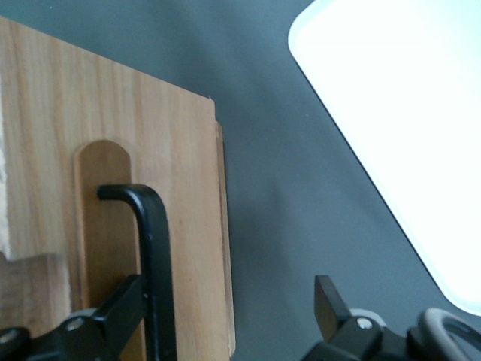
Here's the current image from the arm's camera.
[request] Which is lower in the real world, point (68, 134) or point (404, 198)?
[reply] It's point (404, 198).
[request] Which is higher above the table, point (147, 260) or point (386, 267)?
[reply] It's point (147, 260).
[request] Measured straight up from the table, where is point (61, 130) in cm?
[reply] It's 26.8 cm up.
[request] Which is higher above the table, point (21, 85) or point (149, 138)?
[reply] It's point (21, 85).
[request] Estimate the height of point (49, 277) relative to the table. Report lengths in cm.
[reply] It's 28.3 cm up.
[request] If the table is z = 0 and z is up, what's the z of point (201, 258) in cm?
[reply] Its height is 16.2 cm.
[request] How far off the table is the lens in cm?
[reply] It's 35.9 cm up.
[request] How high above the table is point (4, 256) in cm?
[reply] Its height is 29.8 cm.
